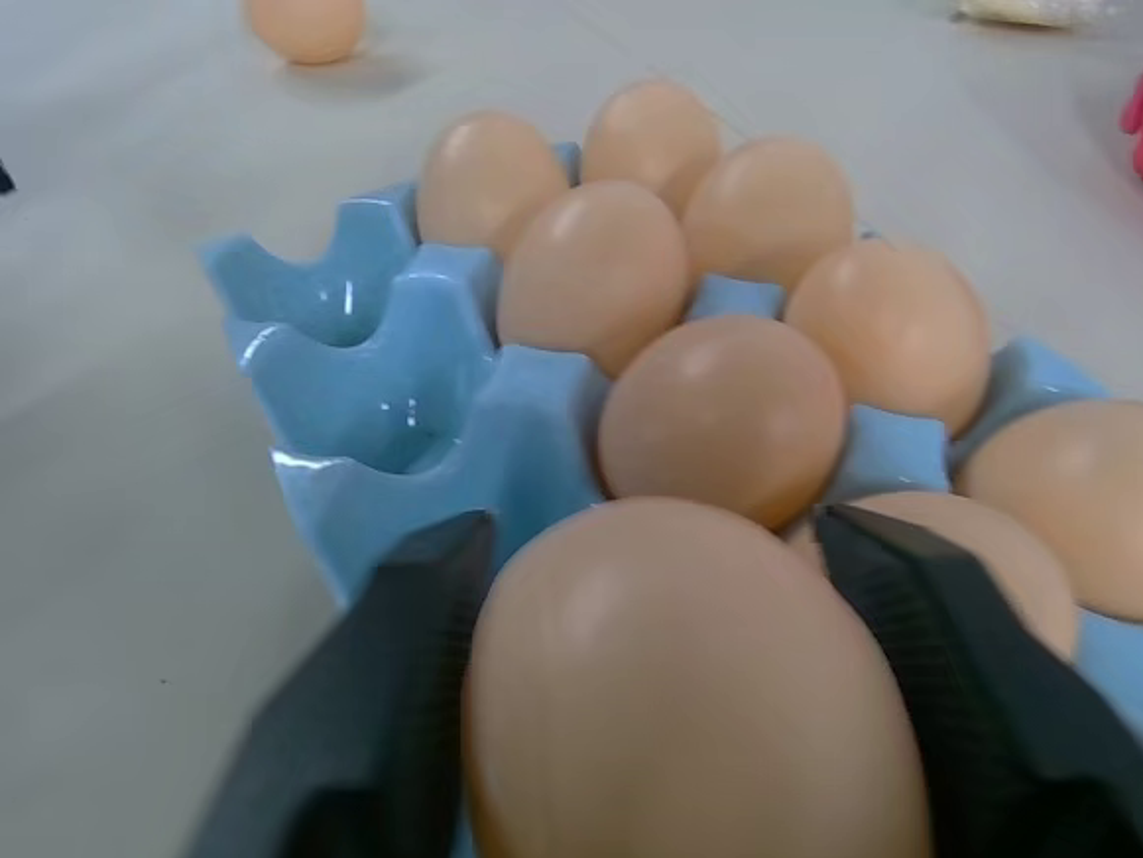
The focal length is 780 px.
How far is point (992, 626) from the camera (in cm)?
6.6
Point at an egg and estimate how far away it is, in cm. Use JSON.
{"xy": [689, 729], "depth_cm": 6.4}
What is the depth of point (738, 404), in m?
0.122
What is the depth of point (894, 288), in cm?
13.2
